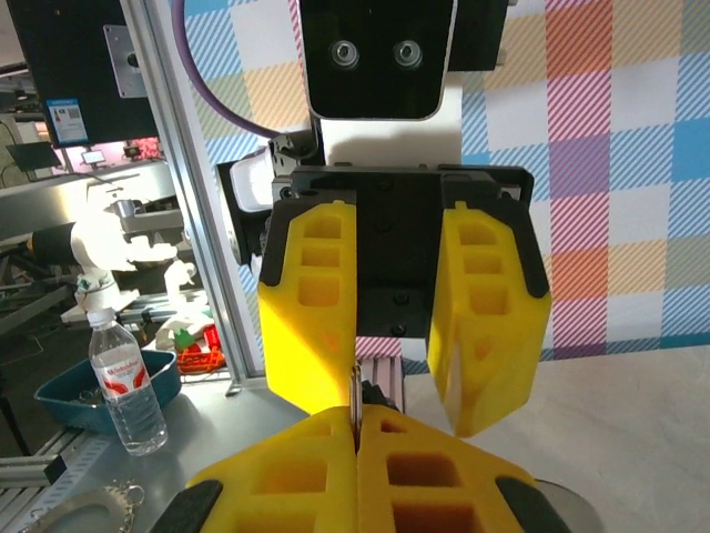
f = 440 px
Operator: Report the point-to-point distance between the spot at [529, 366] and the spot at [219, 479]. (in centimetres)
Robot: I'd say 7.7 centimetres.
Operator: Please compare the spot at [81, 322] and the spot at [219, 479] and say which is nearer to the camera.
Robot: Closer: the spot at [219, 479]
Operator: What depth would a depth sensor at the camera report for the spot at [539, 218] (centimetres)?
Robot: Close to 68.1 centimetres.
Operator: Give me the direct distance from the spot at [539, 218] to the spot at [642, 97]. (in centimetres)
Robot: Around 21.3 centimetres.
